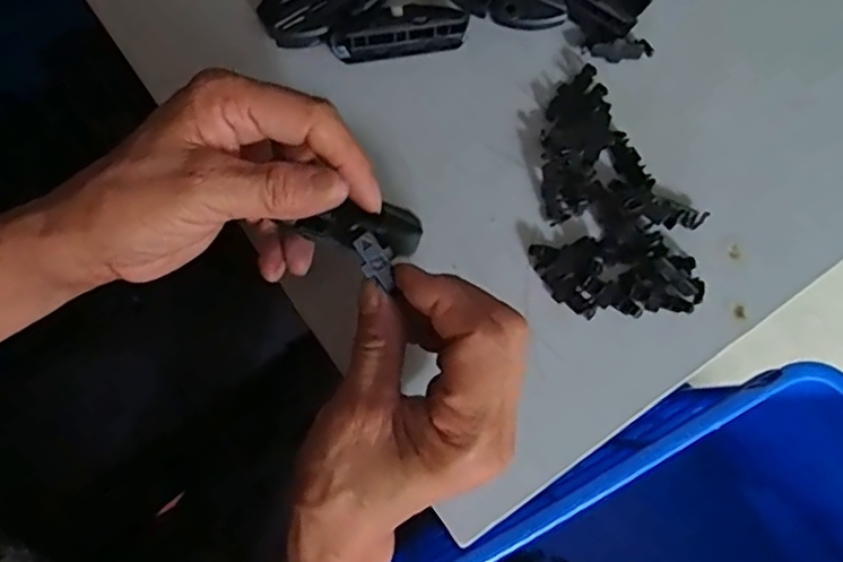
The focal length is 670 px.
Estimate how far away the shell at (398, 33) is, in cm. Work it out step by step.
Opposite edges: (327, 41), (469, 21)
Actual size: about 7.5 cm
Apparent size = sqrt((469 - 327)^2 + (41 - 21)^2) = 143 px
Distance = focal length * actual size / apparent size = 670 * 7.5 / 143 = 35.1 cm
